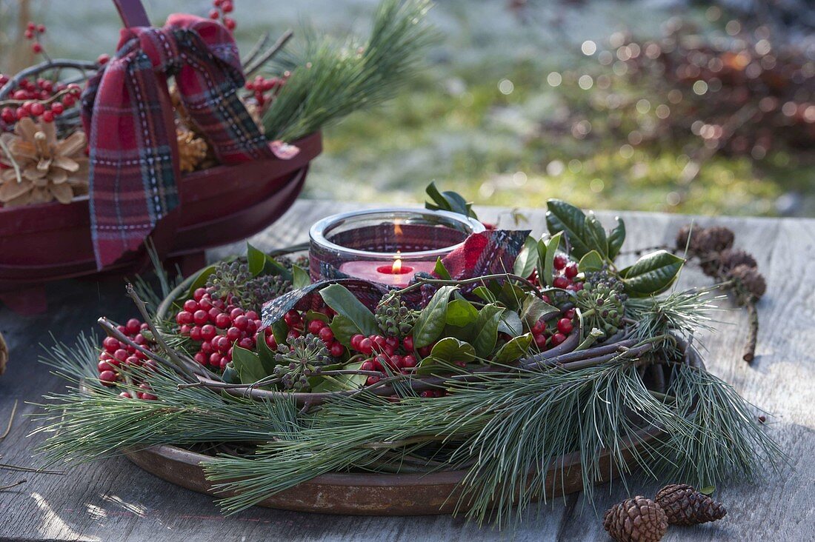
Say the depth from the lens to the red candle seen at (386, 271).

86.2 centimetres

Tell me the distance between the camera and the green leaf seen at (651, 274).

90.0 centimetres

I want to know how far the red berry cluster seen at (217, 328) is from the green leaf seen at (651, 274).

28.2 centimetres

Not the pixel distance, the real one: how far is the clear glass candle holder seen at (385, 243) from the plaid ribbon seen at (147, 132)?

19.5 centimetres

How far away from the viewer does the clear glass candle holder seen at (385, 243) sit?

92.8 centimetres

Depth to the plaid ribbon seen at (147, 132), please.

98.1 centimetres

